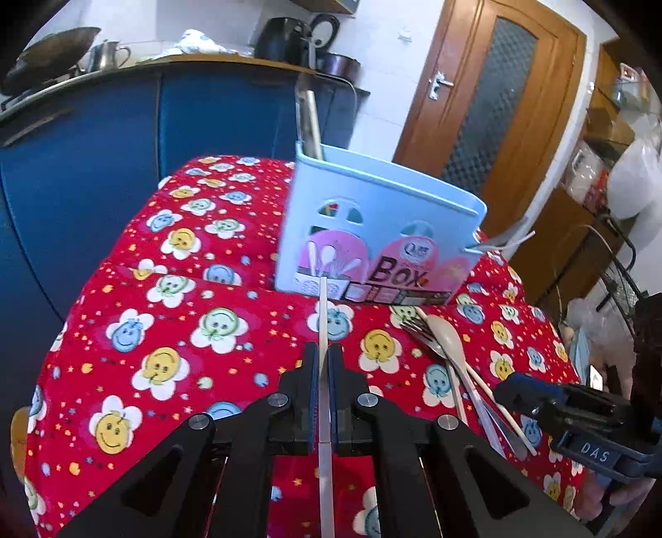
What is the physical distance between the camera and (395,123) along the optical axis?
1228 mm

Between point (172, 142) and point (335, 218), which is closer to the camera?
point (335, 218)

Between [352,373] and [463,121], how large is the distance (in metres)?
1.48

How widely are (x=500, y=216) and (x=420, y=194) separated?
1.48 m

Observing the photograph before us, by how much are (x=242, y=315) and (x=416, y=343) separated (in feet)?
0.47

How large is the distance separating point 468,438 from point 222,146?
0.79 metres

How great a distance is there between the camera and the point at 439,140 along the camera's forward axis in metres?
1.14

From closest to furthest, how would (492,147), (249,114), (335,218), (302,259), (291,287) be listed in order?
(335,218), (302,259), (291,287), (249,114), (492,147)

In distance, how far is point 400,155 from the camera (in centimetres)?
129.2

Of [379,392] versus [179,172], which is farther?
[179,172]

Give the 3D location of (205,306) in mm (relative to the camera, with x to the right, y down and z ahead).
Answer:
(-92, 17, 180)

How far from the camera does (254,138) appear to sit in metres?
0.71

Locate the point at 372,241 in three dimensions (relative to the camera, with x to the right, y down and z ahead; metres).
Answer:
(0.034, -0.030, 0.180)

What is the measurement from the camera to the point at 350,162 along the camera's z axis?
0.20 m

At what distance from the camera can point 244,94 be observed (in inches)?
21.74

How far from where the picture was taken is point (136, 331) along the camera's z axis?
0.15 metres

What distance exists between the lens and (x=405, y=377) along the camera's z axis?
17.6cm
